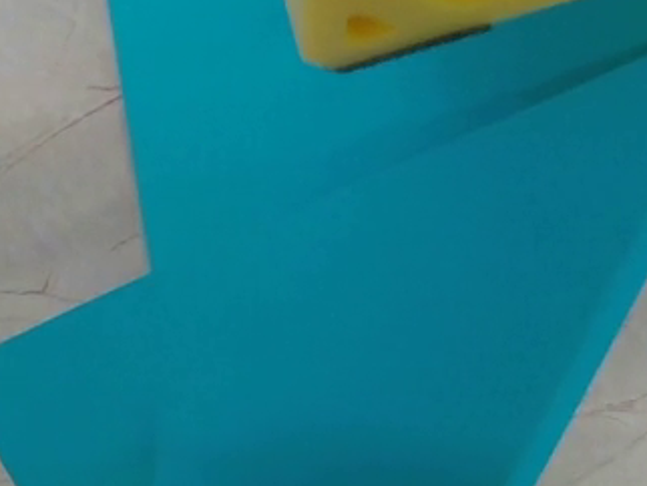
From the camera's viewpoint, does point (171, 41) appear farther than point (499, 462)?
Yes

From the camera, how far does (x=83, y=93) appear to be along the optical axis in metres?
0.146

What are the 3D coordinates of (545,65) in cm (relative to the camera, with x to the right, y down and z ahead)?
(2.8, -2.2, 10.0)

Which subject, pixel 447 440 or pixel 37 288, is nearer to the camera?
pixel 447 440

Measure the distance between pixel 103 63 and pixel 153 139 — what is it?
0.020 m

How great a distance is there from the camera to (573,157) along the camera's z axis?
4.04 inches

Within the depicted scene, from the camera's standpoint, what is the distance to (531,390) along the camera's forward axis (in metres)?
0.111

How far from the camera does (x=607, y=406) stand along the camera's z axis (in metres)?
0.131

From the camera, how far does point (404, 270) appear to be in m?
0.117

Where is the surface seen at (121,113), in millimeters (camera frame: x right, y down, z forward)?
(-37, -24, 145)

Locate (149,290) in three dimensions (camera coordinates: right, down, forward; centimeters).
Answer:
(-3.0, 0.8, 13.5)

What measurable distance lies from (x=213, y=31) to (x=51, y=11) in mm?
35

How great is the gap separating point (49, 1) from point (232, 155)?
51 millimetres

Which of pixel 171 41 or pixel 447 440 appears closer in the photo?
pixel 447 440

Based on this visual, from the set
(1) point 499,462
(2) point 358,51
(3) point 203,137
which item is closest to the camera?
(2) point 358,51

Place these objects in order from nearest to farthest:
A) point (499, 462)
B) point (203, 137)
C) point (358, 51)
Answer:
1. point (358, 51)
2. point (499, 462)
3. point (203, 137)

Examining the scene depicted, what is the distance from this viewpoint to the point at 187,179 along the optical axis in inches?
5.38

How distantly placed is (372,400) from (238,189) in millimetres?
41

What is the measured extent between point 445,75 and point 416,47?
0.043m

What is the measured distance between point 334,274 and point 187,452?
0.127 feet

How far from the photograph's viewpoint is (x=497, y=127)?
108 millimetres

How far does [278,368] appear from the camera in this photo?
12.3cm

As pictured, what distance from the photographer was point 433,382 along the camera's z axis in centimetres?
11.5
